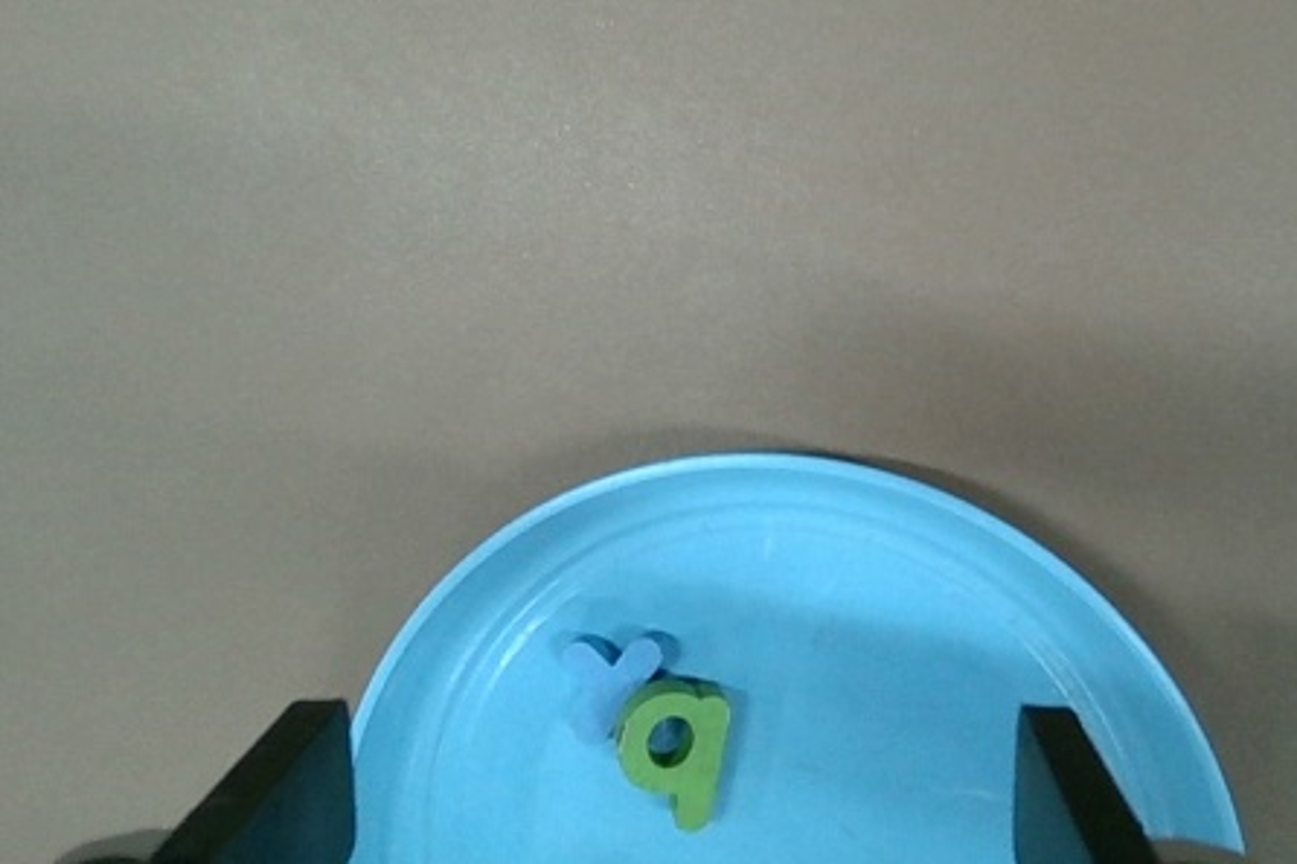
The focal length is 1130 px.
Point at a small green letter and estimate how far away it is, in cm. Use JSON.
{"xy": [676, 763], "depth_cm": 25.2}
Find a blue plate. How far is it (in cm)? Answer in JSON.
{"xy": [876, 626], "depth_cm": 25.7}
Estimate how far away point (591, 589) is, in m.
0.264
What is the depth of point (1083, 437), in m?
0.252
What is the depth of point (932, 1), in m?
0.252
